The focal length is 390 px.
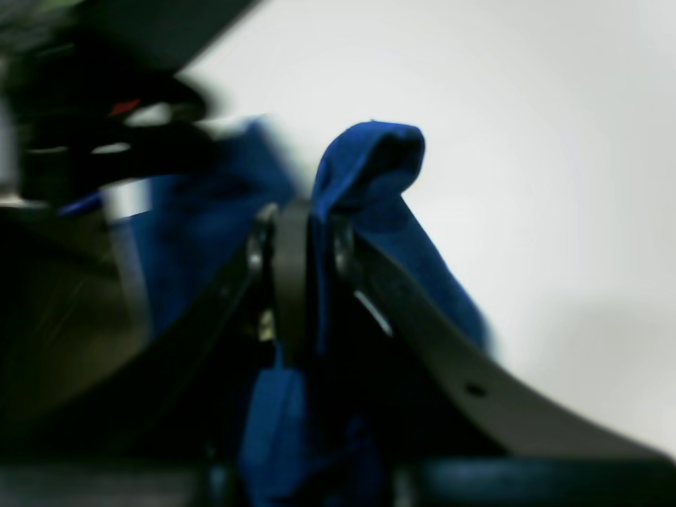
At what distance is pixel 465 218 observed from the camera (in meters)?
0.201

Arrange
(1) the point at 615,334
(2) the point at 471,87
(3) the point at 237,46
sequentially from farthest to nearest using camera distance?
(3) the point at 237,46 → (2) the point at 471,87 → (1) the point at 615,334

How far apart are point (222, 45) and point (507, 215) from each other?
282 millimetres

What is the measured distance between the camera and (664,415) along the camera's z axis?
0.473ft

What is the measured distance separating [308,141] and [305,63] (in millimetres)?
71

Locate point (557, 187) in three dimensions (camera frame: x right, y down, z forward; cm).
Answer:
(10.7, -3.2, 18.9)

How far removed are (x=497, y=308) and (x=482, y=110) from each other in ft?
0.373

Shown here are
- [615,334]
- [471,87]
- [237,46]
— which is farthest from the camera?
[237,46]

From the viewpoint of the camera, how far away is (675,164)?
173 mm

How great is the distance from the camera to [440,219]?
0.206m

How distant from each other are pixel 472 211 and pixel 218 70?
0.250 m

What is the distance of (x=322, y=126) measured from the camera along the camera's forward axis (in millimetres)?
265

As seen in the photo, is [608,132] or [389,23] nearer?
[608,132]

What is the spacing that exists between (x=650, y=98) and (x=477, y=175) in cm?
8.5

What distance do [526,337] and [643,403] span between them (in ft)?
0.152

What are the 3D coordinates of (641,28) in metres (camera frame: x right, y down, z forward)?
(0.155, -0.115, 0.196)

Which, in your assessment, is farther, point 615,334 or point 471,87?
point 471,87

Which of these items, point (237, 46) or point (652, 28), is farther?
point (237, 46)

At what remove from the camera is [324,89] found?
0.275 meters

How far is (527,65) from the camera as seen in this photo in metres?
0.216

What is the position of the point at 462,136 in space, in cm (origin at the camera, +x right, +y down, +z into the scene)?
(7.0, -6.6, 21.9)

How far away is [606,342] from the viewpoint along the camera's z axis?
0.160 m

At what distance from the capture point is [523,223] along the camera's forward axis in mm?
189
